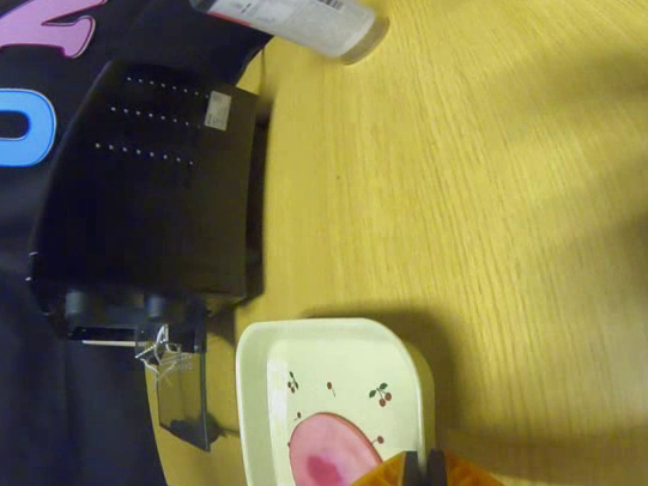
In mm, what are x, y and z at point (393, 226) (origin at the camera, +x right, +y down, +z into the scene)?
(37, -10, 210)

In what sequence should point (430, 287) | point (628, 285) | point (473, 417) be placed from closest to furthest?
1. point (628, 285)
2. point (473, 417)
3. point (430, 287)

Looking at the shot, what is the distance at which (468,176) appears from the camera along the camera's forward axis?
0.573ft

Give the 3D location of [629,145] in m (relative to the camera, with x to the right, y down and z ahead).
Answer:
(0.111, -0.049, 0.113)

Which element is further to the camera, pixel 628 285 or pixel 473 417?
pixel 473 417

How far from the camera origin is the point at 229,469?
0.376m

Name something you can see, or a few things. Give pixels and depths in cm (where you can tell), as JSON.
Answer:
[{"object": "cream square plate", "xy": [316, 357], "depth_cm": 21.2}, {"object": "food", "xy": [325, 463]}, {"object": "wooden table", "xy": [604, 212], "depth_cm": 11.8}, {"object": "toaster oven", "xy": [149, 190], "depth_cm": 28.8}]

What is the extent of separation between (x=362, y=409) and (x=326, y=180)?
0.172 meters

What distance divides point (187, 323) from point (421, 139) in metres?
0.275

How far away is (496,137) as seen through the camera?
165mm

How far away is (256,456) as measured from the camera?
0.218 metres

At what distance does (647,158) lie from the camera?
106 mm

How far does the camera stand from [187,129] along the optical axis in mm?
329

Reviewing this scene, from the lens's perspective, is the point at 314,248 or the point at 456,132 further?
the point at 314,248

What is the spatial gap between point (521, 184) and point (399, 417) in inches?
5.10

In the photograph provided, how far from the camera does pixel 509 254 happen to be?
0.490 ft

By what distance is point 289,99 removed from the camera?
36.1cm

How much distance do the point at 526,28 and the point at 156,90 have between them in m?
0.307
